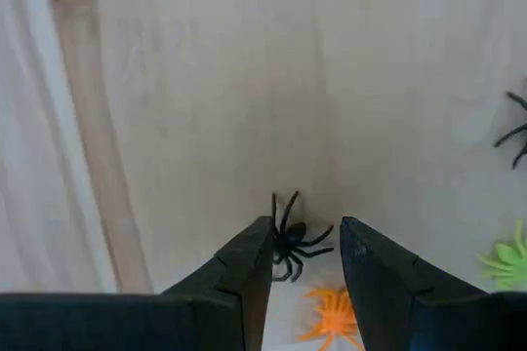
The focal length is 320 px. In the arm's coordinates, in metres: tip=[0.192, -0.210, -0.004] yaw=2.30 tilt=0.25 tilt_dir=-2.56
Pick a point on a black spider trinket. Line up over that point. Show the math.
Black spider trinket: pixel (294, 242)
Where the gripper would land: (306, 224)
Gap right in the image ≈ -0.005 m
Gap up in the image ≈ -0.007 m
Image right, in the arm's axes = (cos(yaw), sin(yaw)) = (cos(2.30), sin(2.30)) = (-0.666, 0.746)
Image up, in the arm's axes = (-sin(yaw), cos(yaw)) = (-0.746, -0.666)
Move = gap right × image right + gap up × image up = -0.005 × (-0.666, 0.746) + (-0.007) × (-0.746, -0.666) = (0.009, 0.001) m
Goal = tip + move = (0.192, -0.210) + (0.009, 0.001) = (0.201, -0.209) m
Length of the move = √(0.009² + 0.001²) = 0.009 m
Lined up before moving (within 0.02 m)? 0.009 < 0.02, so yes
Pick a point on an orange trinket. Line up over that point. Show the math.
Orange trinket: pixel (333, 314)
Where the gripper would land: (306, 224)
Gap right in the image ≈ 0.011 m
Gap up in the image ≈ -0.038 m
Image right, in the arm's axes = (cos(yaw), sin(yaw)) = (cos(2.30), sin(2.30)) = (-0.666, 0.746)
Image up, in the arm's axes = (-sin(yaw), cos(yaw)) = (-0.746, -0.666)
Move = gap right × image right + gap up × image up = 0.011 × (-0.666, 0.746) + (-0.038) × (-0.746, -0.666) = (0.021, 0.034) m
Goal = tip + move = (0.192, -0.210) + (0.021, 0.034) = (0.213, -0.176) m
Length of the move = √(0.021² + 0.034²) = 0.040 m
Lined up before moving (within 0.02 m)? 0.040 ≥ 0.02, so no
